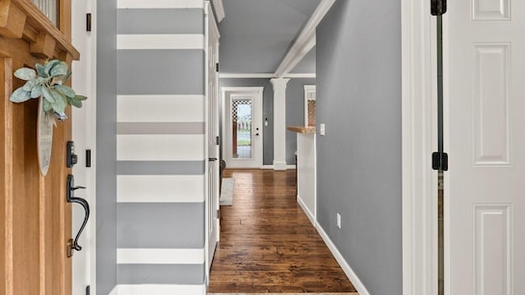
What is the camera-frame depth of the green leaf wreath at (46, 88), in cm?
70.2
